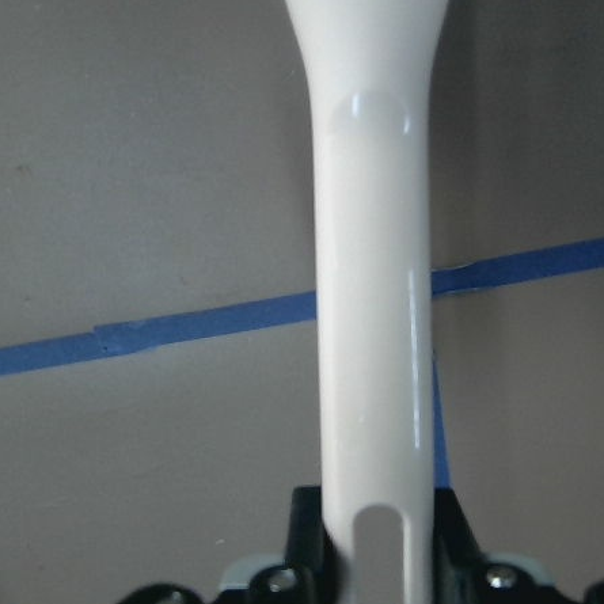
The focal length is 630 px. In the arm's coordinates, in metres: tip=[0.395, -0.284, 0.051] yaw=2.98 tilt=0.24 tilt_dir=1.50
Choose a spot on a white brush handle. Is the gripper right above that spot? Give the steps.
White brush handle: at (368, 27)
Where the gripper would land: (374, 530)
Error right in the image ≈ -0.002 m
Error up in the image ≈ 0.117 m
Image right, in the arm's axes = (cos(yaw), sin(yaw)) = (cos(2.98), sin(2.98)) = (-0.987, 0.161)
Image up, in the arm's axes = (-sin(yaw), cos(yaw)) = (-0.161, -0.987)
Move = error right × image right + error up × image up = -0.002 × (-0.987, 0.161) + 0.117 × (-0.161, -0.987) = (-0.017, -0.116) m
Goal = tip + move = (0.395, -0.284) + (-0.017, -0.116) = (0.378, -0.400) m
Length of the move = √((-0.017)² + (-0.116)²) = 0.117 m
Lined up (within 0.02 m)? 0.117 ≥ 0.02, so no
